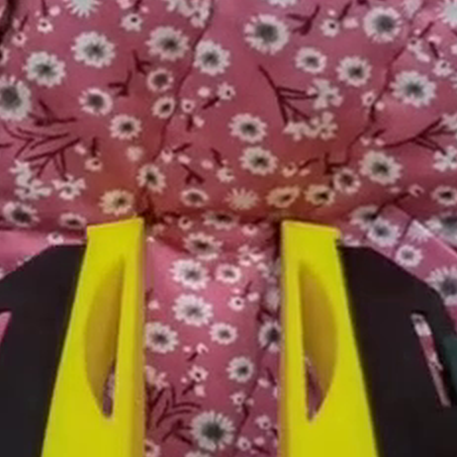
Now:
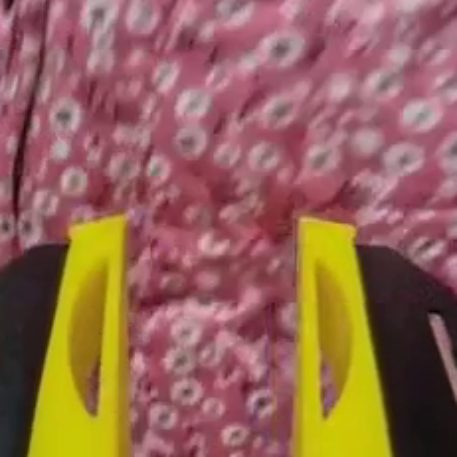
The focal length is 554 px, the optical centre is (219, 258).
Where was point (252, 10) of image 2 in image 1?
out of view
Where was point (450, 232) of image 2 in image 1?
out of view
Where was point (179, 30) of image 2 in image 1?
out of view
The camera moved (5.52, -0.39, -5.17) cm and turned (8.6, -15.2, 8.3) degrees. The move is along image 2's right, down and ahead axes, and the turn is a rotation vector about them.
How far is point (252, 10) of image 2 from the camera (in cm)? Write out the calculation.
In image 1: out of view, so can't triangulate
Depth: about 18.6 cm
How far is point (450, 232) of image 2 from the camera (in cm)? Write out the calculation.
In image 1: out of view, so can't triangulate
Depth: about 18.4 cm
